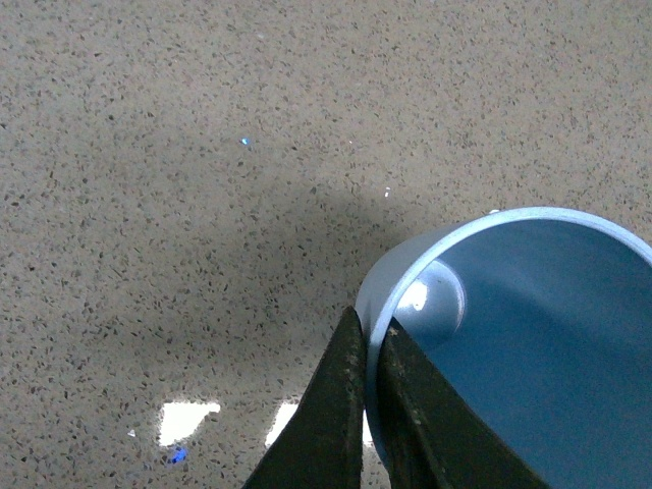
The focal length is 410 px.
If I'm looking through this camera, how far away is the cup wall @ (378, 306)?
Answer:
88 mm
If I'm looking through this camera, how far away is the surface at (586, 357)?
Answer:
120 mm
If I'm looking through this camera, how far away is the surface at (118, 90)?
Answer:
206 mm
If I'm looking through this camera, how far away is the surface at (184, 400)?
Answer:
188 mm
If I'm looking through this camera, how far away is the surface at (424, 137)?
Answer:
238 mm
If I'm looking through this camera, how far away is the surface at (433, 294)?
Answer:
175 mm
